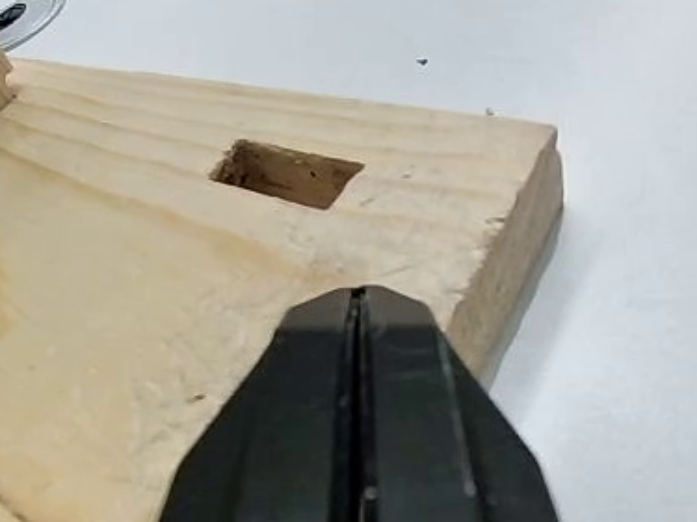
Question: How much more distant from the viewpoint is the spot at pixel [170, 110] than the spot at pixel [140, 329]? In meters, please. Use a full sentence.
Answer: In this image, the spot at pixel [170, 110] is behind the spot at pixel [140, 329] by roughly 0.046m.

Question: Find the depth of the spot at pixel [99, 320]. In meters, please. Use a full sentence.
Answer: The distance from the camera to the spot at pixel [99, 320] comes out to 0.115m.

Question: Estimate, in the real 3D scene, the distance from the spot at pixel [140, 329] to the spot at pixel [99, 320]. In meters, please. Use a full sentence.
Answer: Measured in 3D, the distance from the spot at pixel [140, 329] to the spot at pixel [99, 320] is 0.011m.

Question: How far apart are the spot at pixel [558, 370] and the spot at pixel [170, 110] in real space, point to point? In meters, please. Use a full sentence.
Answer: The actual distance between the spot at pixel [558, 370] and the spot at pixel [170, 110] is close to 0.120m.

